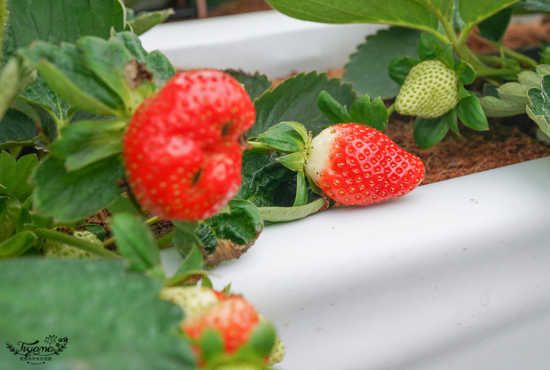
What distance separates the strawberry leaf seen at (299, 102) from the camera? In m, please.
about 0.253 meters
